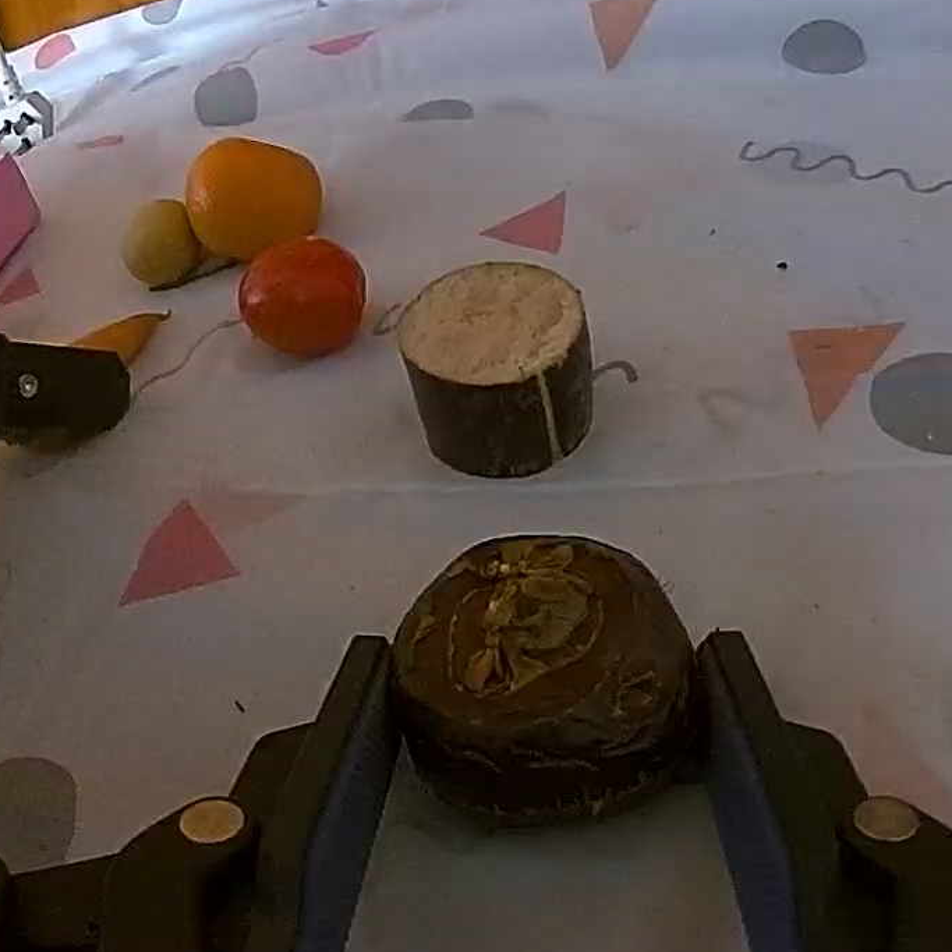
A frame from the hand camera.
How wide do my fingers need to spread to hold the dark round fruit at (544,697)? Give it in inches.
1.5 inches

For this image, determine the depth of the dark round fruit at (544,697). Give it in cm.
9.9 centimeters

